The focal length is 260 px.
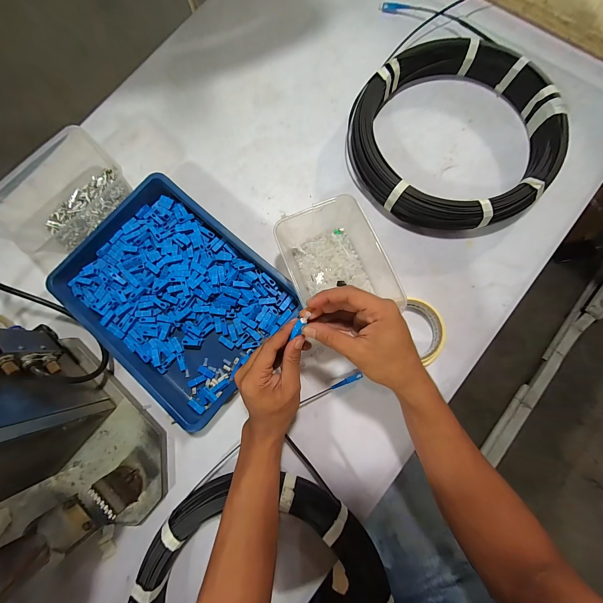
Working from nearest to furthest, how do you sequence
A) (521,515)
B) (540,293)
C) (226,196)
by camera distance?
1. (521,515)
2. (226,196)
3. (540,293)

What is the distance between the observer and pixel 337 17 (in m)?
0.475

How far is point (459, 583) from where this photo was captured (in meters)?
0.348

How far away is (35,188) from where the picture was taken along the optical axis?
0.431 meters

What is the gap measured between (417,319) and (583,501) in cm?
126.8

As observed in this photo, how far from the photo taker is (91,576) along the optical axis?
348 millimetres

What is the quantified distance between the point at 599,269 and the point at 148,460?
1634 millimetres

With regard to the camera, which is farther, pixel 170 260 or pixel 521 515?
pixel 170 260

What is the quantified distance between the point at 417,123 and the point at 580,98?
9.82 inches

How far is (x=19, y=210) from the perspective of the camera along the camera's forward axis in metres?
0.429

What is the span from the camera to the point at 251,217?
426 mm

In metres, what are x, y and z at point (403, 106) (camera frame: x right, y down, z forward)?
(0.170, -0.324, 0.435)

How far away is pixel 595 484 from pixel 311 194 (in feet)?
4.776

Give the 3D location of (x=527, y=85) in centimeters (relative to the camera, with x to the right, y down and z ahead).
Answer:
(33.9, -32.4, 39.4)

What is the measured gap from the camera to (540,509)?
40.52 inches

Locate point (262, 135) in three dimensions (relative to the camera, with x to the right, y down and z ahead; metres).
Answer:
(-0.066, -0.282, 0.445)

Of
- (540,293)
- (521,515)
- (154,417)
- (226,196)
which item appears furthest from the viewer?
(540,293)

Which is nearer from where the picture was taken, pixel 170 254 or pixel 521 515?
pixel 521 515

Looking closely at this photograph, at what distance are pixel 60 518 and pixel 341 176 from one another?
54.0 centimetres

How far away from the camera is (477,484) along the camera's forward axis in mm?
254

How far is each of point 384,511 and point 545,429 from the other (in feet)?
3.492

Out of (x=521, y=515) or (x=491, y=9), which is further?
(x=491, y=9)

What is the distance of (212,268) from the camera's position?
1.276 ft
